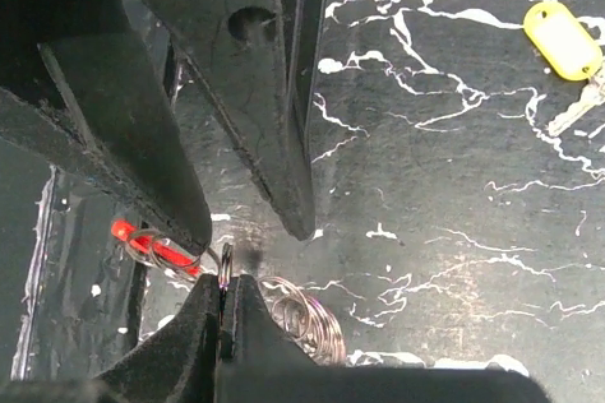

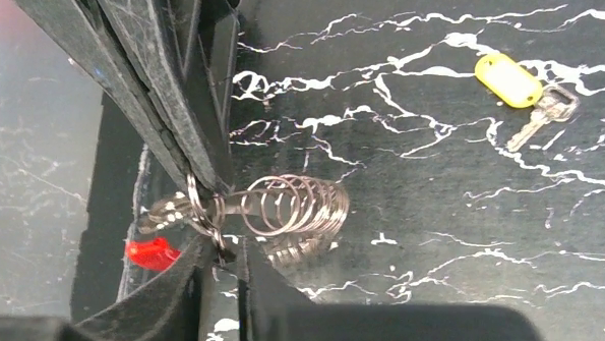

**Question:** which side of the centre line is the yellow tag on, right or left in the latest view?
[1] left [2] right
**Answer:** 2

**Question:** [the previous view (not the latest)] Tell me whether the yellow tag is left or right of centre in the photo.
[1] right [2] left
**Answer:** 1

